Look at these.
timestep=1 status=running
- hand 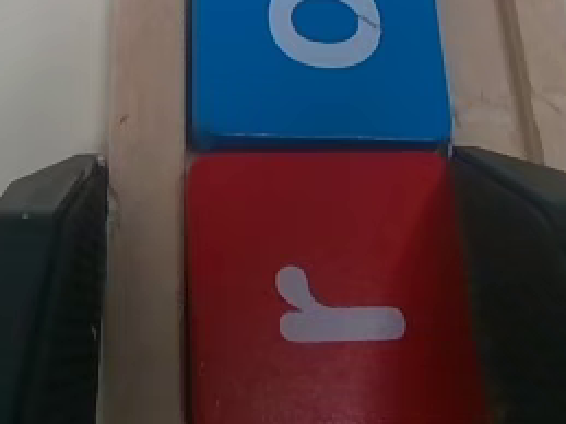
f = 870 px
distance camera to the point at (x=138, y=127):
104 mm.
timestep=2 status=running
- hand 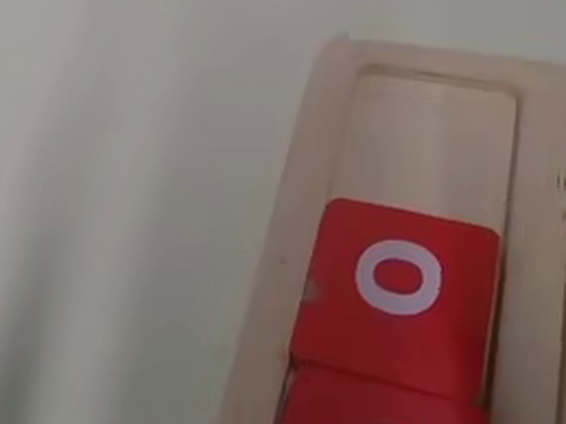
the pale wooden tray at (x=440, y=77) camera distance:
177 mm.
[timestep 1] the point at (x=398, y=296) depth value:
96 mm.
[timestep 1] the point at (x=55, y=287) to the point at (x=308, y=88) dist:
41 mm.
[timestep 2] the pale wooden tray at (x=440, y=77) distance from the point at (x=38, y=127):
88 mm.
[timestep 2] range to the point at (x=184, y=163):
183 mm.
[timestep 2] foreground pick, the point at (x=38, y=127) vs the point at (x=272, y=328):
The point at (x=272, y=328).
